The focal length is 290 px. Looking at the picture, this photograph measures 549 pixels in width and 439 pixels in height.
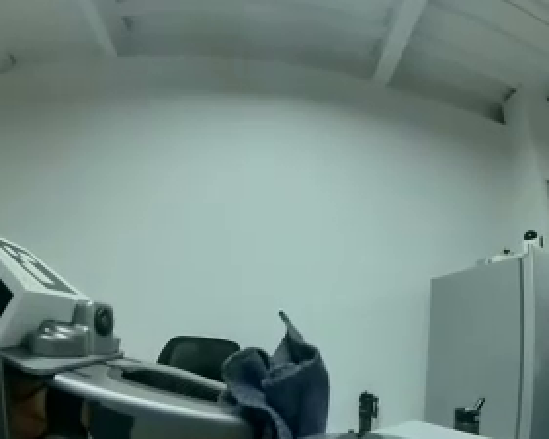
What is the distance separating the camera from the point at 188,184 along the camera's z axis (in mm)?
1516

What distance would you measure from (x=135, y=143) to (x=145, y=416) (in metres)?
1.74

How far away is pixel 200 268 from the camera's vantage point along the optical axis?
1353 mm

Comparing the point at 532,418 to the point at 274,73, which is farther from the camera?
the point at 274,73

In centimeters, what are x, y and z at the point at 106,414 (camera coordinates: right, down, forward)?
(-8.1, 8.0, 11.2)

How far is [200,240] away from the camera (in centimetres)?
140.3

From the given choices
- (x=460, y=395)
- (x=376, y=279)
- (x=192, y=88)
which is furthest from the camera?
(x=192, y=88)

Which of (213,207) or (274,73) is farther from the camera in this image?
(274,73)

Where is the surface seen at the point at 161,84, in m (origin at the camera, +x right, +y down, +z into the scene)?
(-0.687, -0.800, 1.785)

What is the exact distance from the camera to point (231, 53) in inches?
74.30

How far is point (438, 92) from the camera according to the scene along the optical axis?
1.74 m

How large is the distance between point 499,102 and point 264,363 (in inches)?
95.27

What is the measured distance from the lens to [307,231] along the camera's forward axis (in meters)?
1.40

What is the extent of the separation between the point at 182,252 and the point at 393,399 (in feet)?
3.84

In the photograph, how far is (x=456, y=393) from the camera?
0.82 meters

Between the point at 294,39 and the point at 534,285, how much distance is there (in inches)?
72.99

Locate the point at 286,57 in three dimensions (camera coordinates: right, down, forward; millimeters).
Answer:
(32, -1020, 1850)

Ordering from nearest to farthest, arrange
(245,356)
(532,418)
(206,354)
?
(245,356) < (532,418) < (206,354)

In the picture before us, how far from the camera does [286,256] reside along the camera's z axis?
1.35 metres

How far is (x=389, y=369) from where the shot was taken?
1.12 m

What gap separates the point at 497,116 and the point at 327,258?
1.62 meters

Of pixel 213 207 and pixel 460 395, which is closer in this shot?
pixel 460 395

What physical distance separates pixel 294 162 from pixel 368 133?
0.46 metres
